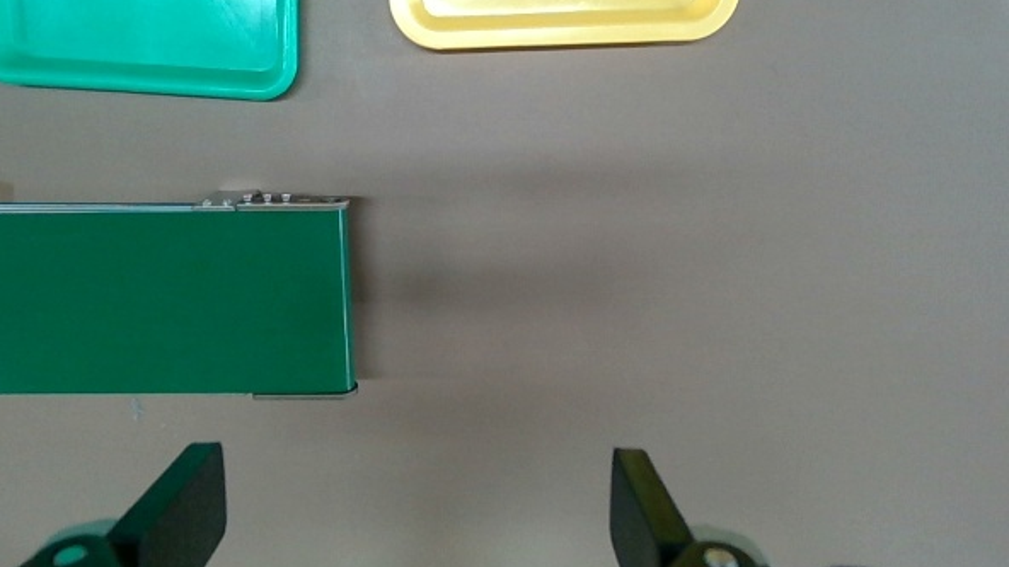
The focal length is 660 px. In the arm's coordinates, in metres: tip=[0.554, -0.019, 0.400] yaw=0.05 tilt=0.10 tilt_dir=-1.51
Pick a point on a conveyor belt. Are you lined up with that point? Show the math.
Conveyor belt: at (125, 300)
Where the gripper would land: (449, 194)
Error right in the image ≈ -0.250 m
Error up in the image ≈ -0.068 m
Image right, in the arm's axes = (cos(yaw), sin(yaw)) = (cos(0.05), sin(0.05)) = (0.999, 0.050)
Image up, in the arm's axes = (-sin(yaw), cos(yaw)) = (-0.050, 0.999)
Move = error right × image right + error up × image up = -0.250 × (0.999, 0.050) + (-0.068) × (-0.050, 0.999) = (-0.246, -0.080) m
Goal = tip + move = (0.554, -0.019) + (-0.246, -0.080) = (0.308, -0.099) m
Length of the move = √((-0.246)² + (-0.080)²) = 0.259 m
Lined up (within 0.02 m)? 0.259 ≥ 0.02, so no
